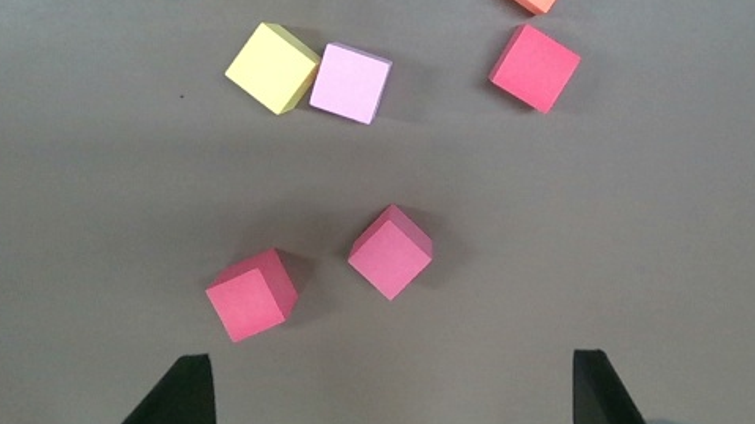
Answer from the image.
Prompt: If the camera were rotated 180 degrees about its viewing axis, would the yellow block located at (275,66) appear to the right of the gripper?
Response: yes

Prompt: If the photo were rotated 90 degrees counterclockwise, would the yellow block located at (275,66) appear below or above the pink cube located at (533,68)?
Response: below

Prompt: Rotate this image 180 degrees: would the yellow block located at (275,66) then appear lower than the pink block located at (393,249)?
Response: yes

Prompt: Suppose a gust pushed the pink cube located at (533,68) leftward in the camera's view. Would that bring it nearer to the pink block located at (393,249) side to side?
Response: yes

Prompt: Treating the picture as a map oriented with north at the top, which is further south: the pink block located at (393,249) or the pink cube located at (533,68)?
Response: the pink block

